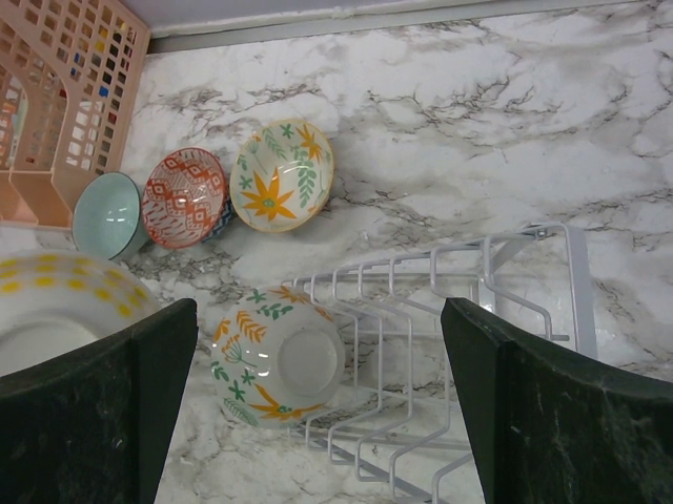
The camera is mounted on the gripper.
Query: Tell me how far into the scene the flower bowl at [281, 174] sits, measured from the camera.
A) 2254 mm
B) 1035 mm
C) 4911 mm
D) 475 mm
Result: D) 475 mm
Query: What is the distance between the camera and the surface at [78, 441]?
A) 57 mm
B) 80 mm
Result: B) 80 mm
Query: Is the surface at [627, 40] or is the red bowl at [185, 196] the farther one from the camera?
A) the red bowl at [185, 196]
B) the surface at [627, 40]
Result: A) the red bowl at [185, 196]
